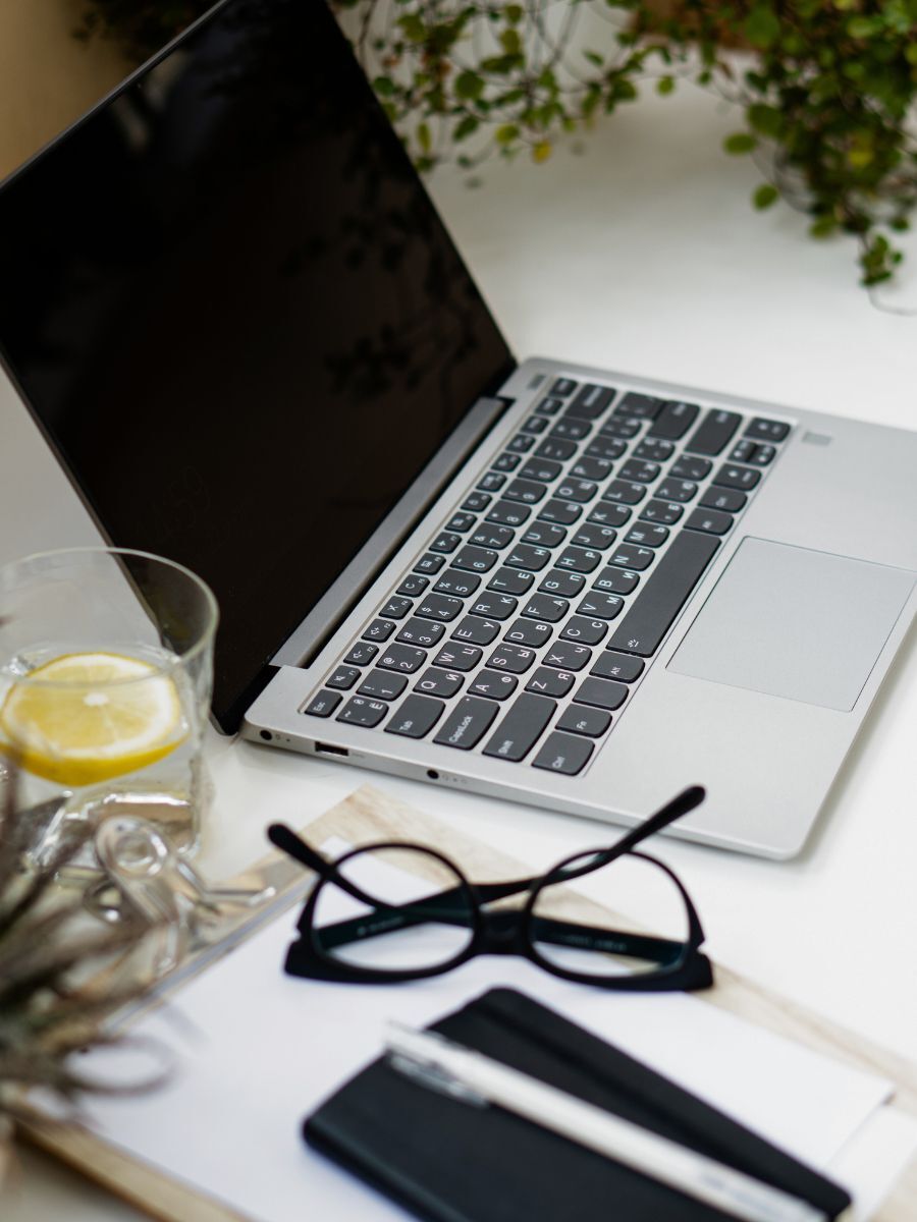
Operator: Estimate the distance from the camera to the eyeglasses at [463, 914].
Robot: 793mm
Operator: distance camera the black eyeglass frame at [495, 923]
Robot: 791mm
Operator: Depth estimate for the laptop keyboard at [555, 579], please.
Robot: 955mm
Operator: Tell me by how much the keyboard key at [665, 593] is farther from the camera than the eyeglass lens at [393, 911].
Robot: 155mm
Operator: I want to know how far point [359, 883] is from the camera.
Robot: 819mm
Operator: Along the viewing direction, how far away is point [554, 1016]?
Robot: 753mm
